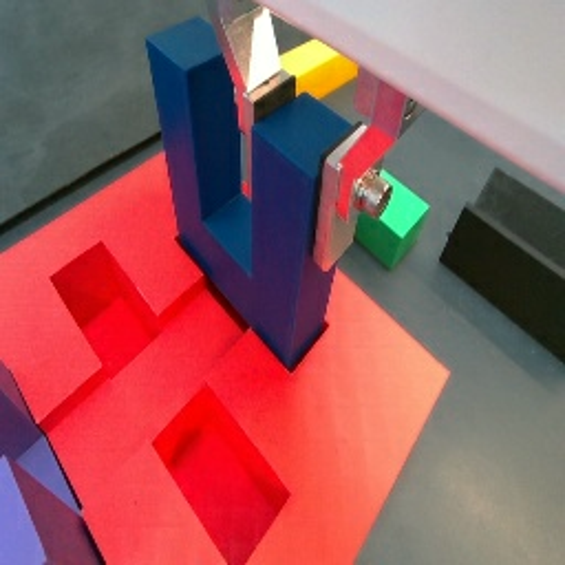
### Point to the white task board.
White task board not found.

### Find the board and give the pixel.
[376, 420]

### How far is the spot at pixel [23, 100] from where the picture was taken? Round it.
~11 in.

